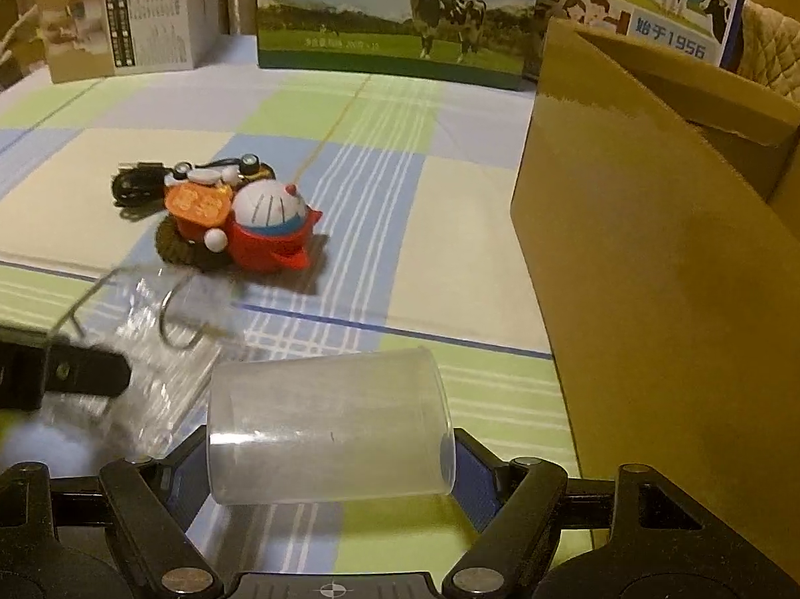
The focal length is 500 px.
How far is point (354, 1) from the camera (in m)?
0.40
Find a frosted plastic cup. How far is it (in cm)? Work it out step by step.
Position in the image: (353, 426)
Opposite edges: (208, 435), (450, 419)
Apparent size = sqrt((450 - 208)**2 + (435 - 419)**2) = 243 px
Actual size ~ 6.3 cm
Distance = focal length * actual size / apparent size = 500 * 6.3 / 243 = 13.0 cm
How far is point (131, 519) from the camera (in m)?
0.07
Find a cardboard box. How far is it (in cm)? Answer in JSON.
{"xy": [132, 13], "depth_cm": 41.0}
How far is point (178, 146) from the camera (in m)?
0.34
